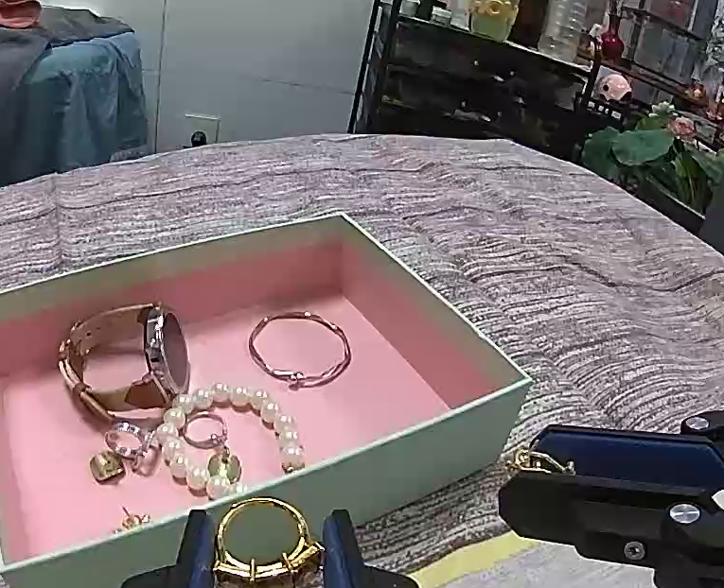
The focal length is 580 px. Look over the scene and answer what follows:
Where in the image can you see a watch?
(140, 358)

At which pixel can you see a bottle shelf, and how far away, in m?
(495, 51), 0.872 m

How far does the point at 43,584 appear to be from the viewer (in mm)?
134

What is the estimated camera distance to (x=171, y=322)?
0.252 meters

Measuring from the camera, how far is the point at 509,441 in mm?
259

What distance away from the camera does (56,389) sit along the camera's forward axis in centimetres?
24.6

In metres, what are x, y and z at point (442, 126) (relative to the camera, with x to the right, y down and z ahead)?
(0.138, -0.278, 0.932)

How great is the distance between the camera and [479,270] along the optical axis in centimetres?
37.7

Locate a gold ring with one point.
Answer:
(265, 552)

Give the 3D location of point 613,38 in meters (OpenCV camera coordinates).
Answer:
(2.097, -2.112, 4.109)

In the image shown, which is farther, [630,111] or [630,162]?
[630,111]

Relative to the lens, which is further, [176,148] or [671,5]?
[671,5]

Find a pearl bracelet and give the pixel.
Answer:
[239,434]

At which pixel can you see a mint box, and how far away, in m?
(485, 420), 0.216 m

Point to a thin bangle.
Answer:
[301, 349]

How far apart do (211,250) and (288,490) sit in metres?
0.149

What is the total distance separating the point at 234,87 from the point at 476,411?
1.321 meters

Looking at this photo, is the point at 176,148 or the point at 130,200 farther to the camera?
the point at 176,148

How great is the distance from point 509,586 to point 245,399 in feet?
0.460

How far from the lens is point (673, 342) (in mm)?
374

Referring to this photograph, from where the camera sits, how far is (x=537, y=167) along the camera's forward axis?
56.7 cm

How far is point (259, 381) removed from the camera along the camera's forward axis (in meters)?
0.273

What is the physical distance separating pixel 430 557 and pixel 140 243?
26.6 cm
